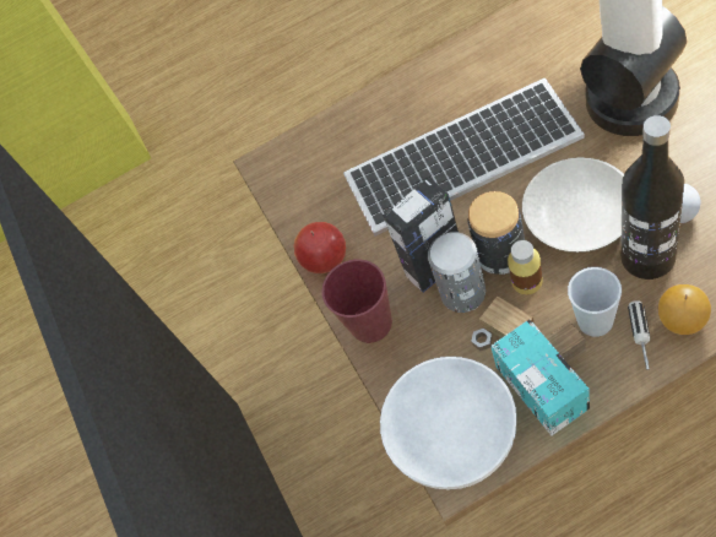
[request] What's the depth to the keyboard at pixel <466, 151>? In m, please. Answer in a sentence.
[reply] The depth is 1.48 m.
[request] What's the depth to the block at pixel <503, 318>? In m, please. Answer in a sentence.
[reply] The depth is 1.32 m.
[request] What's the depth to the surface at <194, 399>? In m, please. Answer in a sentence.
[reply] The depth is 1.71 m.
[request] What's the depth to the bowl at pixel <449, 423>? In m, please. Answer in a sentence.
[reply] The depth is 1.28 m.
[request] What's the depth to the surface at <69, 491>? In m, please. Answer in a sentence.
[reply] The depth is 2.22 m.
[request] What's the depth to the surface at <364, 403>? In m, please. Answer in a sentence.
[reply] The depth is 2.15 m.
